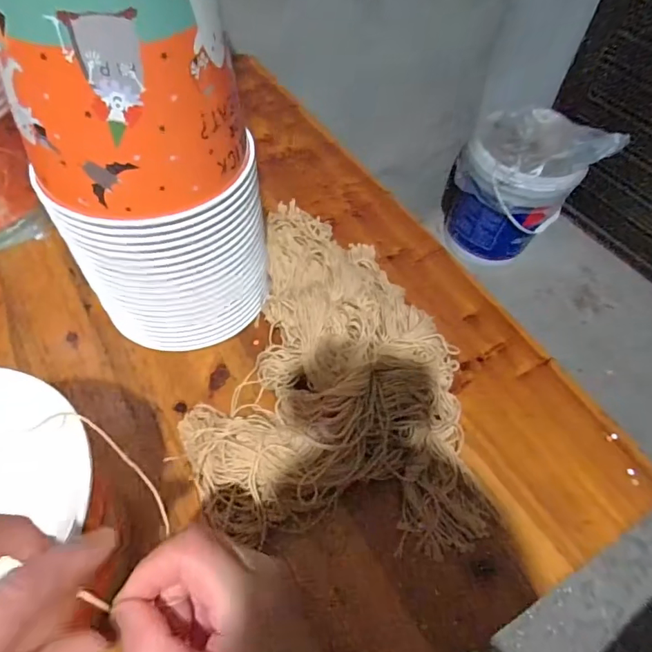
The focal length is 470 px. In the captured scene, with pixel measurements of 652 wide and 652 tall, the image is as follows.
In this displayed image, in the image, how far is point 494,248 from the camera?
4.633 ft

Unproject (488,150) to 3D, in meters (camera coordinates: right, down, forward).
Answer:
(0.438, -0.474, 1.258)

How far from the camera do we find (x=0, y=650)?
0.157 m

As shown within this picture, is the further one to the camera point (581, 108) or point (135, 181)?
point (581, 108)

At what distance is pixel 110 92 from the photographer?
0.847 feet

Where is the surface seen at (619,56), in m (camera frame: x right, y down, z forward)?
(0.866, -0.793, 1.377)

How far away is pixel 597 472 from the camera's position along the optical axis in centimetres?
40.1

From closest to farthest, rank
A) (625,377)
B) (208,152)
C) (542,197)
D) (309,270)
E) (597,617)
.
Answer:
(208,152)
(309,270)
(597,617)
(542,197)
(625,377)

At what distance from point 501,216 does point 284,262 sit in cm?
105.0

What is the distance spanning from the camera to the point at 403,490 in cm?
37.0

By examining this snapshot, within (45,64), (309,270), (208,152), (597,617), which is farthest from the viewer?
(597,617)

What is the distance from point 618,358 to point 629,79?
83.7cm

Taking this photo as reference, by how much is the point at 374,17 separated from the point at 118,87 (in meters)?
0.990

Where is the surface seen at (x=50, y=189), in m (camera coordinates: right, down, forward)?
(-0.187, -0.093, 0.317)

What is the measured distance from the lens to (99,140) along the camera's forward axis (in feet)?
0.906

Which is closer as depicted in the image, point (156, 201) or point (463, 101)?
point (156, 201)

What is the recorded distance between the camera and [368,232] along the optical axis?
56.2 centimetres

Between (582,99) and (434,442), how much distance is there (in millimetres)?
1584

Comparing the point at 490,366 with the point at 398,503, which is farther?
the point at 490,366

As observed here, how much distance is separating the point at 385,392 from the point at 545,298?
4.665 ft

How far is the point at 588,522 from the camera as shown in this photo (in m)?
0.381

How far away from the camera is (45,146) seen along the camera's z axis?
288 mm

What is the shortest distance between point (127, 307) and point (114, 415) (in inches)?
3.81
